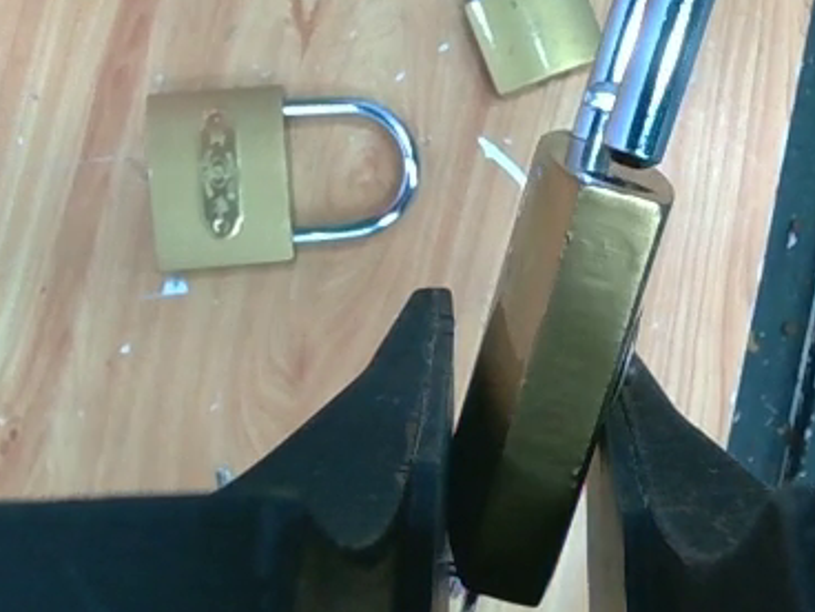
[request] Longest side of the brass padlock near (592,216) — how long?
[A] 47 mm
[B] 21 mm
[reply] A
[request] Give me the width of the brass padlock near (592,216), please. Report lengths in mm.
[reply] 16 mm
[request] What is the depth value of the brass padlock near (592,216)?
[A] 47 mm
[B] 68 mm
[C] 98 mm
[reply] C
